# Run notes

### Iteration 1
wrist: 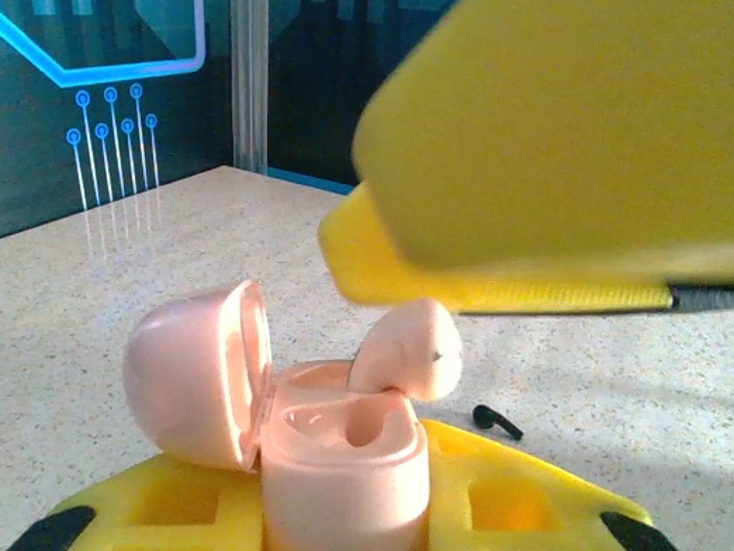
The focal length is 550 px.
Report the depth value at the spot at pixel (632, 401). 15.4 in
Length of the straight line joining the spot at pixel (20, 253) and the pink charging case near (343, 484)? 22.2 in
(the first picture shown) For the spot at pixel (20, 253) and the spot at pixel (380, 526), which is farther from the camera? the spot at pixel (20, 253)

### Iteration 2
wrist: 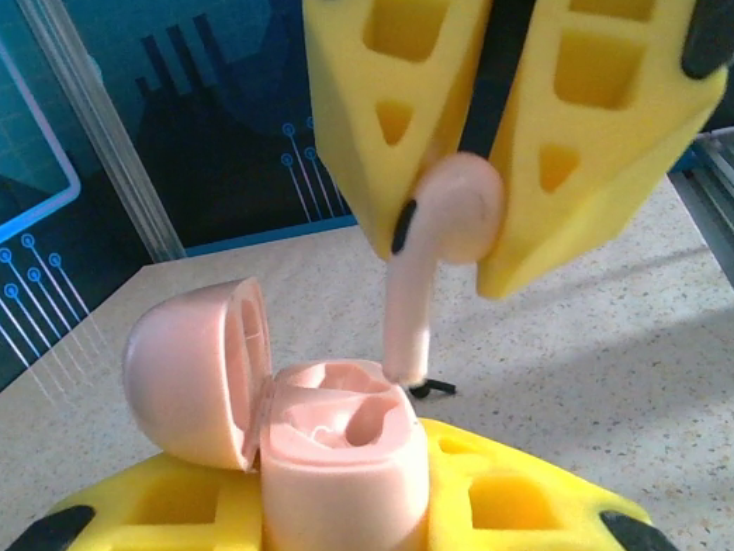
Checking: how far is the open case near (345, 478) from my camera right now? 2.2 in
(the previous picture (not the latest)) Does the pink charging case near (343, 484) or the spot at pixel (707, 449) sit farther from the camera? the spot at pixel (707, 449)
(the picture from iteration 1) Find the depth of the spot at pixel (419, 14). 25.6 in
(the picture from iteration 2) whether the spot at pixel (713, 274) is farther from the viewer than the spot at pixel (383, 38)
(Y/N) Y
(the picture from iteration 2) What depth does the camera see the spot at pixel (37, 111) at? 27.0 in
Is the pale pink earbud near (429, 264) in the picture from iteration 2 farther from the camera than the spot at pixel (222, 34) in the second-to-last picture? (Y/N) N
